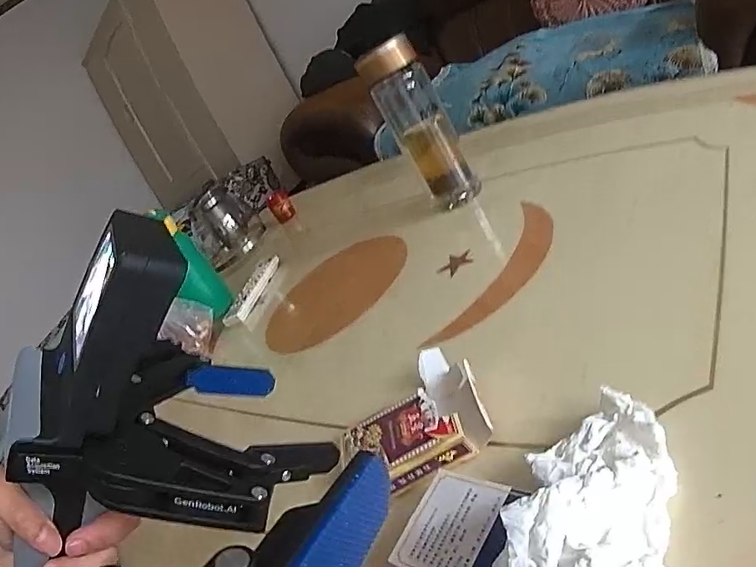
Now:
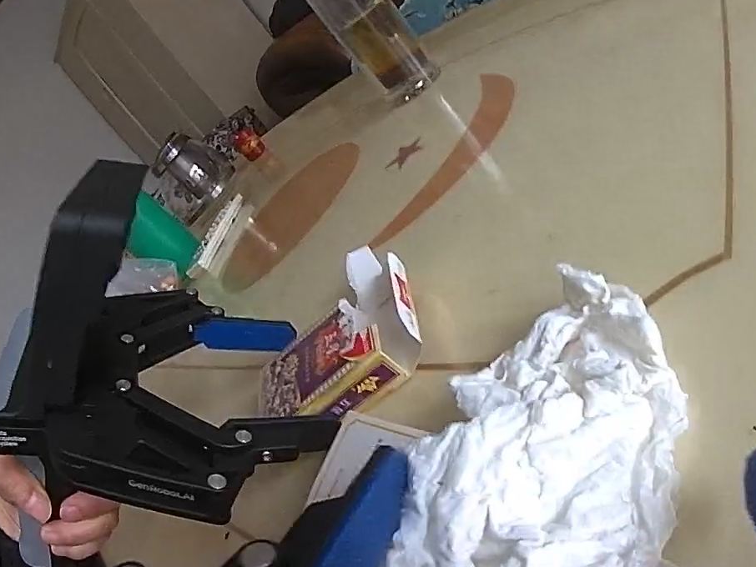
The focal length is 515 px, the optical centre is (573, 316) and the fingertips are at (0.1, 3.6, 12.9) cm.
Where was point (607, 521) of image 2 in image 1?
[631, 542]
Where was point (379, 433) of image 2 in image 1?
[468, 486]
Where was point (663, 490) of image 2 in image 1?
[662, 526]
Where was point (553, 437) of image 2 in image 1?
[597, 494]
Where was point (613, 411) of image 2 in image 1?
[632, 479]
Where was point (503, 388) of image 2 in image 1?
[563, 463]
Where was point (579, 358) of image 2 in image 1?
[611, 446]
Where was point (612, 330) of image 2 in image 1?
[633, 431]
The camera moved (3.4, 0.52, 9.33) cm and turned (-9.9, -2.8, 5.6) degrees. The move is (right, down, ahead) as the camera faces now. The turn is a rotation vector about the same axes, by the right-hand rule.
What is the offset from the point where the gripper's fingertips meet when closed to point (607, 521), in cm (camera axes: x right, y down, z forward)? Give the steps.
Same point in image 1: (631, 542)
Lens distortion: too large to triangulate
Estimated depth ~ 11.2 cm
Right of the camera ~ 0.8 cm
Down from the camera ~ 4.7 cm
Offset = (right, down, depth) - fingertips = (0.8, 4.7, 11.2) - (0.1, 3.6, 12.9) = (0.7, 1.1, -1.7) cm
Would closing now pinch that exact spot? yes
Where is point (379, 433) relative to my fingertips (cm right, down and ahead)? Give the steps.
Same point in image 1: (468, 486)
Lens distortion: large, but it mostly cancels out here
Without the rotation = (468, 486) rotated by (9.9, 2.8, -5.6) degrees = (510, 399)
Parallax in x = 510 - 379 = 131 px
Pixels from centre = 510 - 573 = -63 px
Depth = (focal length * move right - pixels from centre * move ahead) / parallax = (515 * 3.4 - (-63) * 9.33) / 131 = (1751 - (-587.79)) / 131 = 2338.79 / 131 = 17.9 cm
Right of the camera ~ -7.2 cm
Down from the camera ~ 4.4 cm
Offset = (right, down, depth) - fingertips = (-7.2, 4.4, 17.9) - (0.1, 3.6, 12.9) = (-7.3, 0.8, 5.0) cm
Would closing now pinch that exact spot? no
